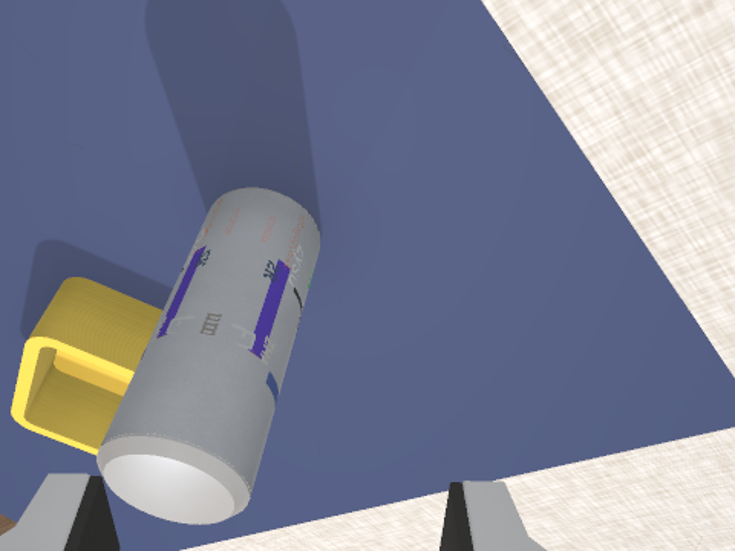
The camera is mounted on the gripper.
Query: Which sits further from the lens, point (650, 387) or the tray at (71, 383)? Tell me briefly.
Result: The more distant is the tray at (71, 383).
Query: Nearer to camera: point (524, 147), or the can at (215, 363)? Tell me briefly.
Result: Pretty sure it's the can at (215, 363).
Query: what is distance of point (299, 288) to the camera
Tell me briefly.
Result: It's about 12 inches away.
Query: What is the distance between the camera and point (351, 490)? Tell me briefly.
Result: Somewhere near 19 inches.
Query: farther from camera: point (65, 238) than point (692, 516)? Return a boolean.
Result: False
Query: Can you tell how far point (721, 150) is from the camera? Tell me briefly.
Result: I'd estimate 11 inches.
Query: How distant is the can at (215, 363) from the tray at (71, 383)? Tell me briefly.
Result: About 9 inches.
